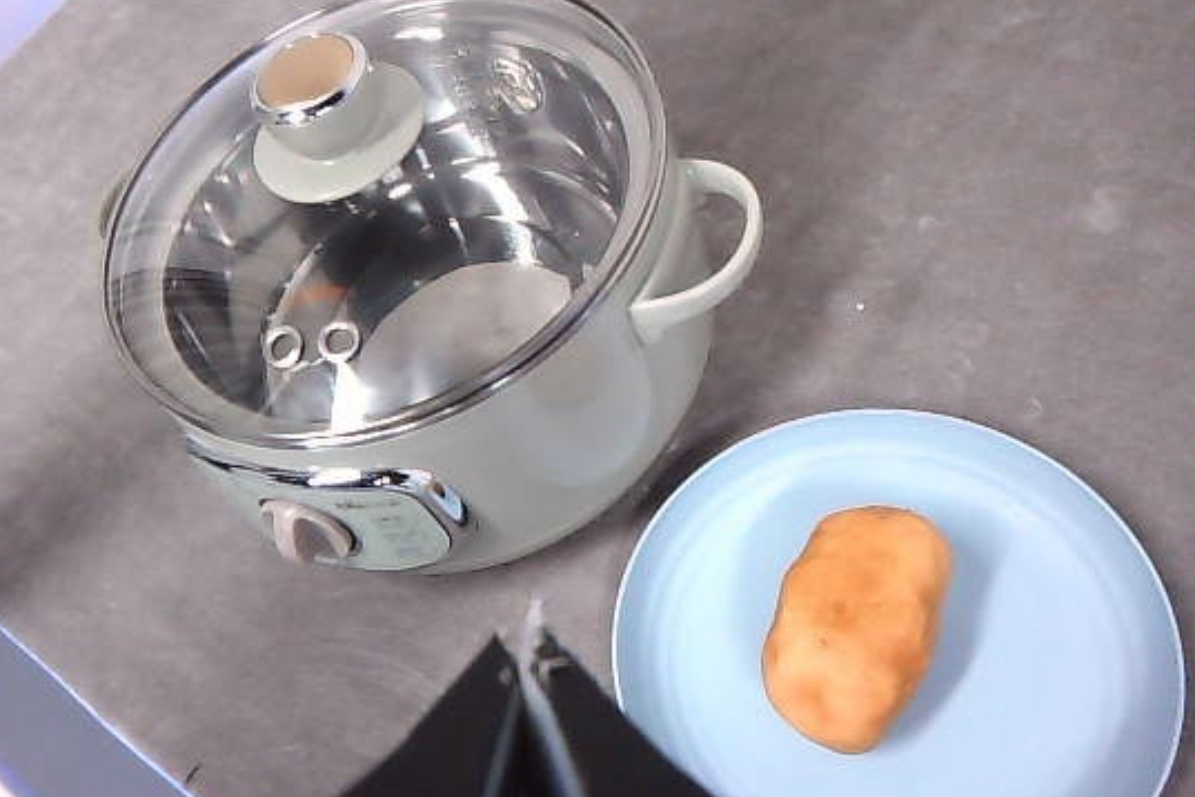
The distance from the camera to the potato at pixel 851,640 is 348 millimeters.
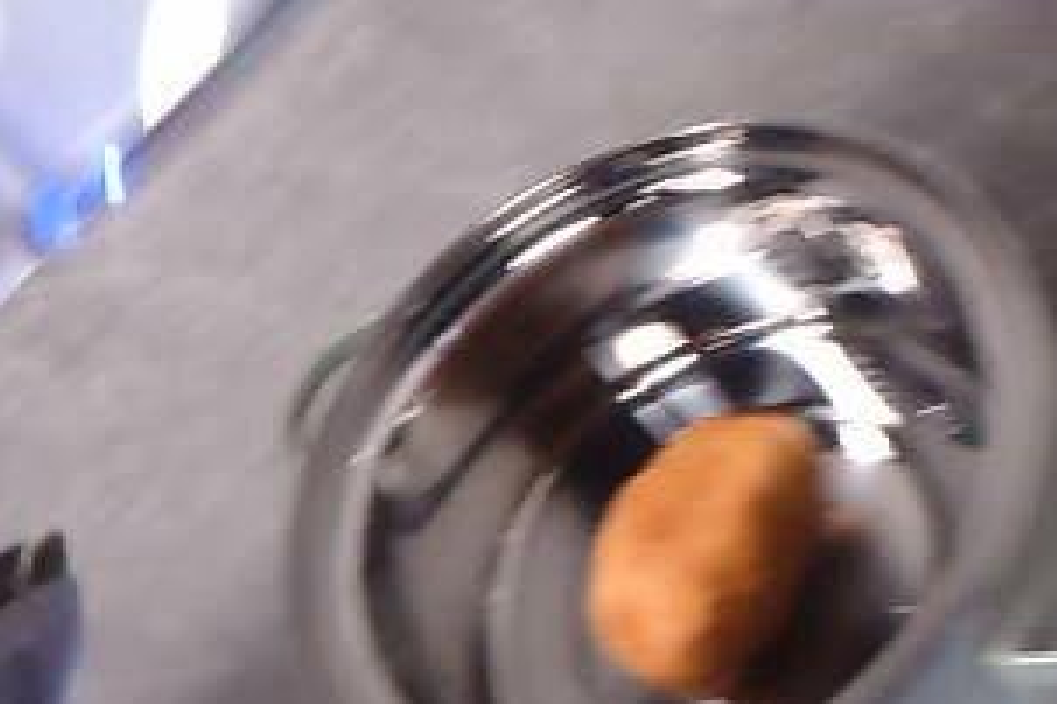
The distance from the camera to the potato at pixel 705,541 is 463 millimeters.
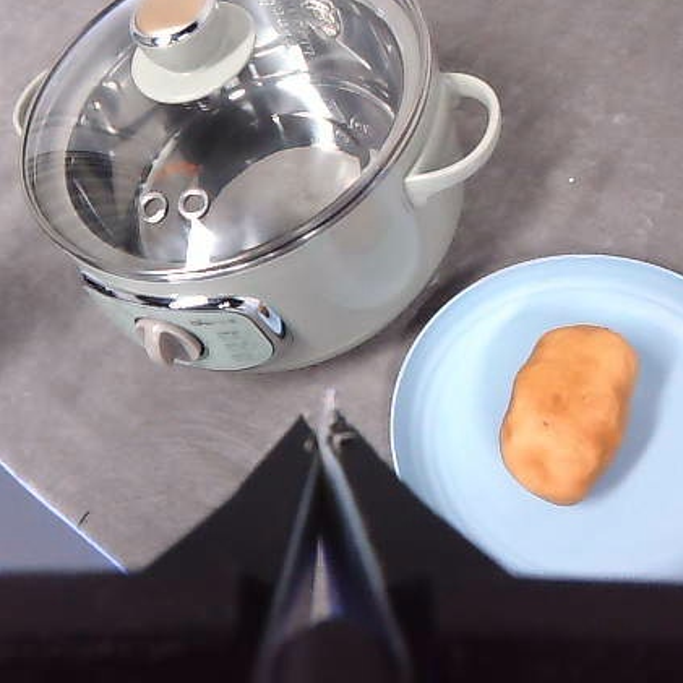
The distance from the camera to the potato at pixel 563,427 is 348 millimeters.
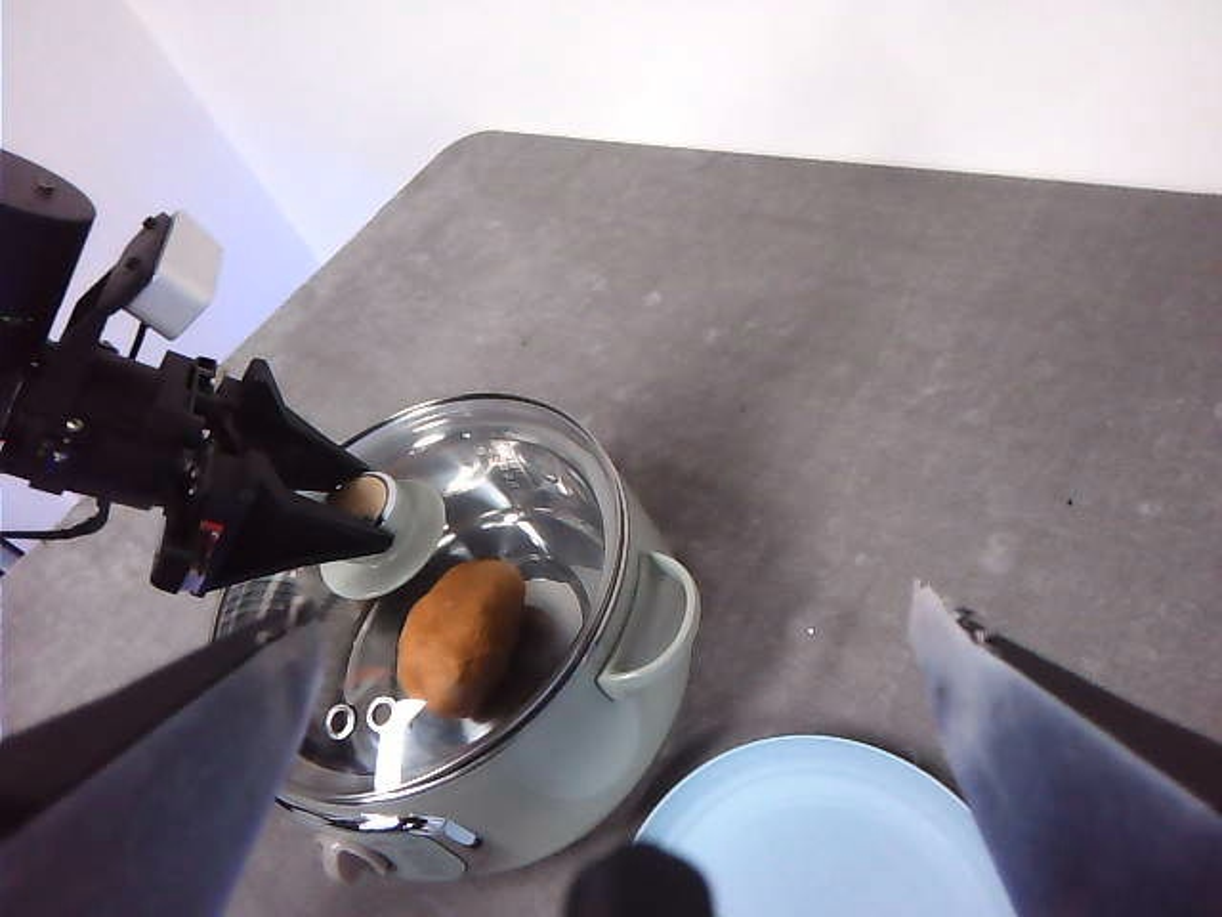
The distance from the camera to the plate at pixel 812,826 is 440 millimeters.
